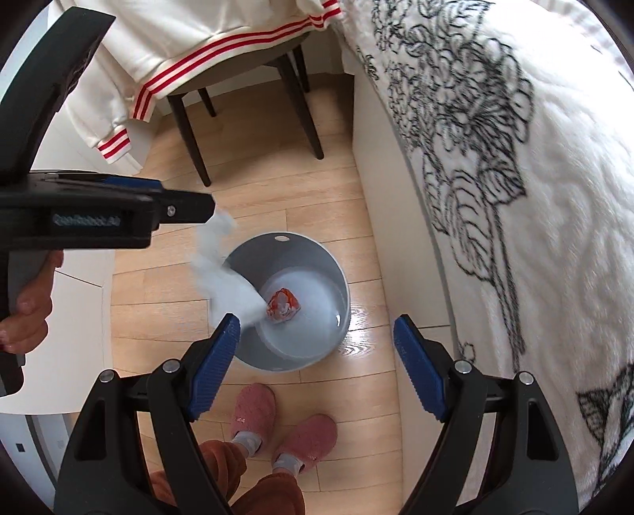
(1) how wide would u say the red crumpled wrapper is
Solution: 8.4 cm
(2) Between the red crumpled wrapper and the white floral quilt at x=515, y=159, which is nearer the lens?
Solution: The white floral quilt
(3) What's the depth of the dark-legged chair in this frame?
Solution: 60.3 cm
